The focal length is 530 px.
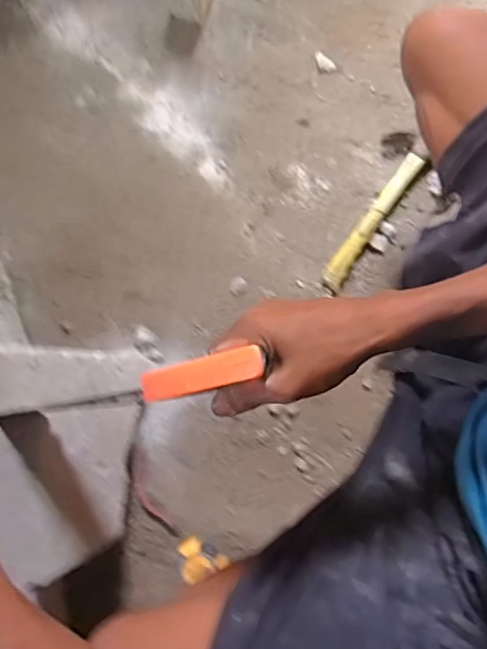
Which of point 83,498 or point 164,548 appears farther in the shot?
point 164,548

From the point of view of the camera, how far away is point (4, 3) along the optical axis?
0.824m

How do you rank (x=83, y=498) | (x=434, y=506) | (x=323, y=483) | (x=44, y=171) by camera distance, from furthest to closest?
(x=44, y=171), (x=323, y=483), (x=83, y=498), (x=434, y=506)

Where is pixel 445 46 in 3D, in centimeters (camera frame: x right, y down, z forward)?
(20.6, -28.4, 49.7)

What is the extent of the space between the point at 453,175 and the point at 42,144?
0.610 metres

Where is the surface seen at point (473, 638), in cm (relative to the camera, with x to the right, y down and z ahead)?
(17.4, 23.2, 41.6)

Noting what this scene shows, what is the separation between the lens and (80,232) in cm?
79.0

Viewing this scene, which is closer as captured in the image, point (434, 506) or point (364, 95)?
point (434, 506)

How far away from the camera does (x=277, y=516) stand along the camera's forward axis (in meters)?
0.724

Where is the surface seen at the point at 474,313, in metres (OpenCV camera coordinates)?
(0.154, -0.008, 0.344)

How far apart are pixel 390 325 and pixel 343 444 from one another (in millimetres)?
415

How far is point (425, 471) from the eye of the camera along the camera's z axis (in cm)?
49.1

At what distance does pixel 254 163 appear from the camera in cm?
77.4

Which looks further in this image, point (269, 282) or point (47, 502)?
point (269, 282)

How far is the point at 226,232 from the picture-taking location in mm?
774

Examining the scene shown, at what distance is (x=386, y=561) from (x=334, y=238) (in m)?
0.445

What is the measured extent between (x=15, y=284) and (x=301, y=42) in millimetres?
570

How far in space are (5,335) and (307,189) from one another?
45.6cm

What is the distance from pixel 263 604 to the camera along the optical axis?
0.457 m

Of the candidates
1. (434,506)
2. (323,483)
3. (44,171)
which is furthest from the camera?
(44,171)

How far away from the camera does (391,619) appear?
43.0 cm

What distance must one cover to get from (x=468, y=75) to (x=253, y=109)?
0.368 meters

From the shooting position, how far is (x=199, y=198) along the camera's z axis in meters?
0.780
